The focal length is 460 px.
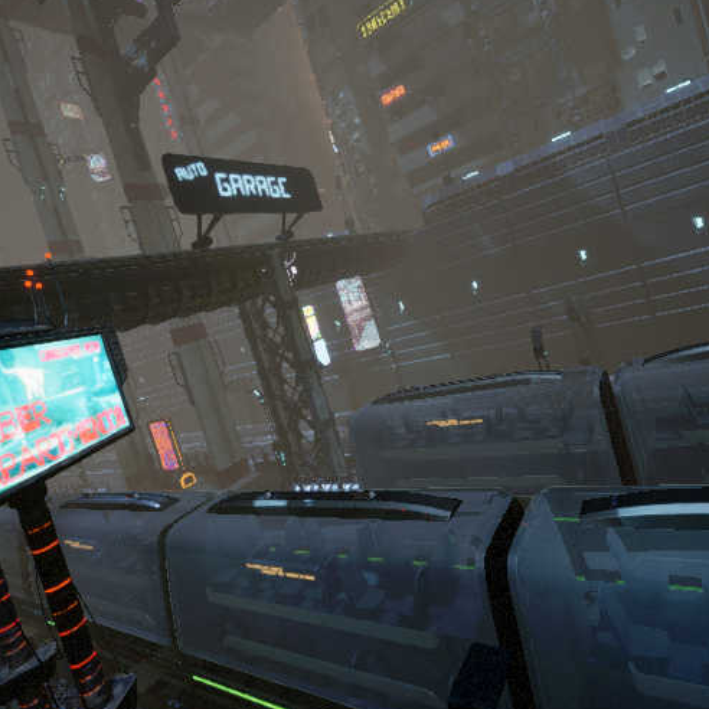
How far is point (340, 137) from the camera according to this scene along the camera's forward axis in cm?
4378

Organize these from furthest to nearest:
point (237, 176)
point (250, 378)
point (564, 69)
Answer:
point (250, 378), point (564, 69), point (237, 176)

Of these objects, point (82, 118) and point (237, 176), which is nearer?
point (237, 176)

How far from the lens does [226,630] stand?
11.1 metres

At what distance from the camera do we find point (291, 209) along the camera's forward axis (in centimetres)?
1884

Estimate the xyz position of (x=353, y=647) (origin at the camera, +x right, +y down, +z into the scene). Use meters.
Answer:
(-0.02, 6.40, 10.77)

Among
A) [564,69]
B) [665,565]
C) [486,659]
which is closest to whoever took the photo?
[486,659]

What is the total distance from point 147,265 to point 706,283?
86.2ft

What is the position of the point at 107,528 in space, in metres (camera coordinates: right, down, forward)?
(-8.73, 6.04, 16.91)

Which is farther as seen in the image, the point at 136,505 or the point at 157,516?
the point at 157,516

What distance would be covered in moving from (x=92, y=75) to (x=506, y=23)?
3117 cm

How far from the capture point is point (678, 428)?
11.8m

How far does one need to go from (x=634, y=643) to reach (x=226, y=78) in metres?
61.5

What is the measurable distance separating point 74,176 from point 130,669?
82.9 m

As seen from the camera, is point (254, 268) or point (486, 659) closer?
point (486, 659)

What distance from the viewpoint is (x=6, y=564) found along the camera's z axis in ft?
66.6

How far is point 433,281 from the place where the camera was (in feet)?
103

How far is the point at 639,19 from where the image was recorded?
3080 cm

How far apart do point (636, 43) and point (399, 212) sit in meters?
22.3

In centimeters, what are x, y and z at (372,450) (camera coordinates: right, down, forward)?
(64, 335, 1687)

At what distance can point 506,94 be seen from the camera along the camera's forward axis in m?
36.8

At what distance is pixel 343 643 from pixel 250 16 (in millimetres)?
51603

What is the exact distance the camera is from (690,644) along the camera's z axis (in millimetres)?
6374
